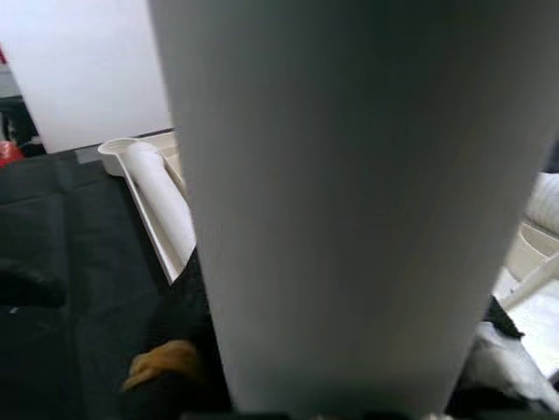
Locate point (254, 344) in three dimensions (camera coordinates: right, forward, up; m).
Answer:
(-0.005, 0.062, -0.024)

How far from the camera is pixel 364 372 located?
6.0cm

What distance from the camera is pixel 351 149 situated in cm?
4.1

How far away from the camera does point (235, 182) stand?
48 mm

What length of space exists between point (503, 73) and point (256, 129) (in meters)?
0.03

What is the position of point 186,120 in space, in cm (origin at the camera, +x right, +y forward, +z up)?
(-1.3, 4.9, 1.2)

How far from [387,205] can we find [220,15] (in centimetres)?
2.9

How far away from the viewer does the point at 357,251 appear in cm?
4.7

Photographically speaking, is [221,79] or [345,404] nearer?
[221,79]

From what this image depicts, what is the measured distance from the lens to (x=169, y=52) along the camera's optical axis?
4.6 cm

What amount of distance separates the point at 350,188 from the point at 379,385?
0.04 metres

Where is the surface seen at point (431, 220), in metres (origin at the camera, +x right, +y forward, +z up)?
(0.019, 0.045, -0.002)

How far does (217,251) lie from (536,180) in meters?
0.05

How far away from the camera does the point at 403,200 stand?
4.4cm

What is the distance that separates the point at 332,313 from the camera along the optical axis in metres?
0.05

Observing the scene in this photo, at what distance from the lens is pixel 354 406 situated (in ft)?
0.21

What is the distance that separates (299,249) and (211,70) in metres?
0.03

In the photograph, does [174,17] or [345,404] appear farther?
[345,404]

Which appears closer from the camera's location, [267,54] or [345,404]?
[267,54]

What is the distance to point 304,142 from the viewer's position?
0.136ft
